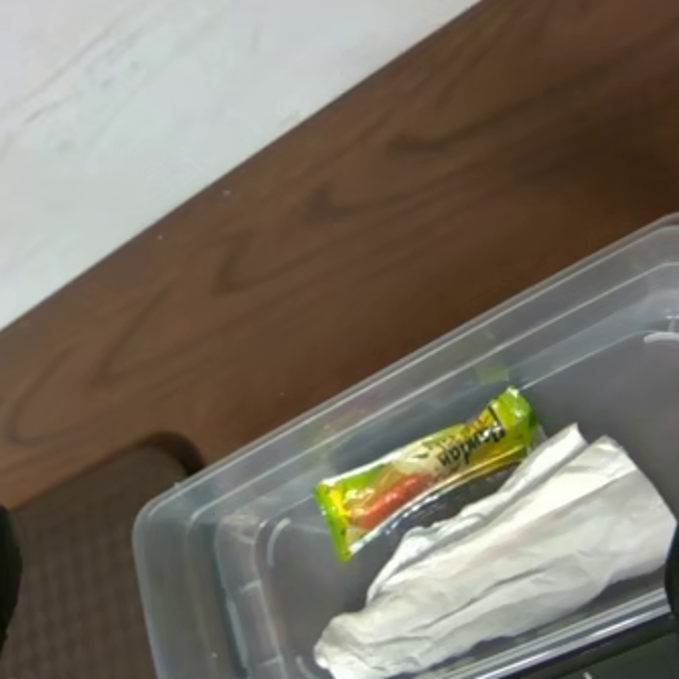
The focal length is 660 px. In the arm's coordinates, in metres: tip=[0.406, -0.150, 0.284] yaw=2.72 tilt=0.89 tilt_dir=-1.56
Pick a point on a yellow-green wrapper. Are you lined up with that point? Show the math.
Yellow-green wrapper: pixel (369, 497)
Where the gripper would land, going straight down: (589, 569)
Offset right in the image ~ -0.111 m
Offset up in the image ~ 0.038 m
Image right, in the arm's axes = (cos(yaw), sin(yaw)) = (cos(2.72), sin(2.72)) = (-0.912, 0.409)
Image up, in the arm's axes = (-sin(yaw), cos(yaw)) = (-0.409, -0.912)
Move = offset right * image right + offset up * image up = -0.111 * (-0.912, 0.409) + 0.038 * (-0.409, -0.912) = (0.086, -0.080) m
Target = tip + move = (0.406, -0.150) + (0.086, -0.080) = (0.492, -0.230) m
Distance to move = sqrt(0.086**2 + (-0.080)**2) = 0.117 m
Lined up (within 0.02 m)? 0.117 >= 0.02, so no
